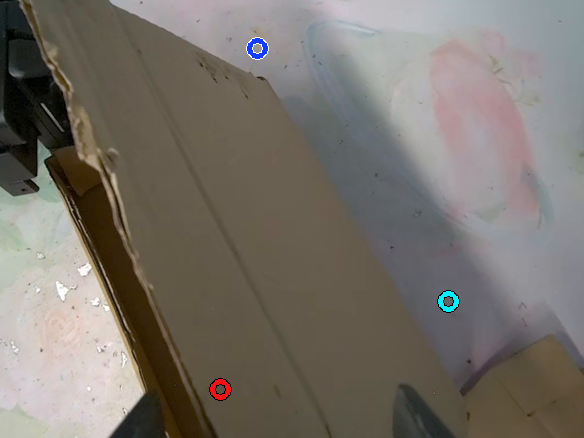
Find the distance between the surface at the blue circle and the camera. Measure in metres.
~0.356m

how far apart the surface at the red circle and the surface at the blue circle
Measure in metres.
~0.324m

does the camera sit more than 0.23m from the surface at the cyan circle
Yes

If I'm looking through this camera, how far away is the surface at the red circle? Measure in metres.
~0.100m

